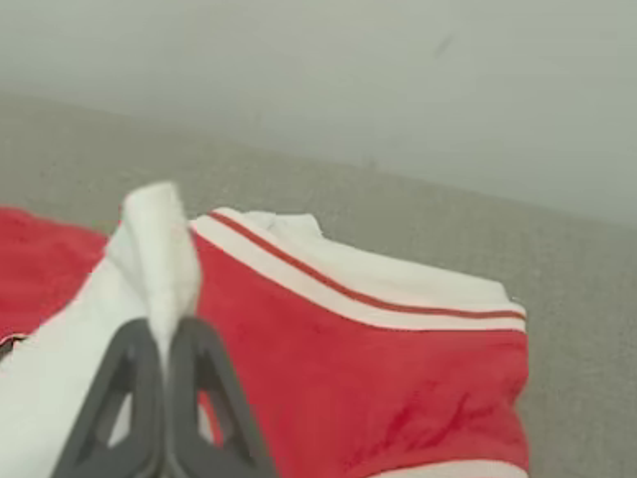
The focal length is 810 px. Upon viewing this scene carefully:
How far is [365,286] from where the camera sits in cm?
32.4

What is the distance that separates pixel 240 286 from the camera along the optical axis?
1.048ft

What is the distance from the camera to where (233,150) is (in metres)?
0.445

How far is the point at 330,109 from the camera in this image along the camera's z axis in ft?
1.909

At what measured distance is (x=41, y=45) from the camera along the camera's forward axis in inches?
24.27

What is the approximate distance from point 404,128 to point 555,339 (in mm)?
263

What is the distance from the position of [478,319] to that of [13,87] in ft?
1.587

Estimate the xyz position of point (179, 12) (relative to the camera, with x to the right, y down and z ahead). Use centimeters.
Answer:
(-9.9, -16.1, 56.6)

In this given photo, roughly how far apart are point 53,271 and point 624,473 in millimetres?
230

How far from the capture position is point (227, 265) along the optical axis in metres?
0.323

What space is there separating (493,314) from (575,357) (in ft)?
0.139

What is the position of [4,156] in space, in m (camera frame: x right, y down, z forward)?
(-0.167, -0.044, 0.408)

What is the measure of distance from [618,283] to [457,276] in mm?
90

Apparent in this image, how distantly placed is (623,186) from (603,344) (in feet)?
0.783

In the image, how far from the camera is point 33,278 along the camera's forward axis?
1.069 ft

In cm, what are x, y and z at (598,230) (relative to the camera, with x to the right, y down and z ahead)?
(13.3, -0.4, 41.5)

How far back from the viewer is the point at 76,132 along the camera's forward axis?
0.438m

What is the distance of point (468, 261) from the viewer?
0.379 meters
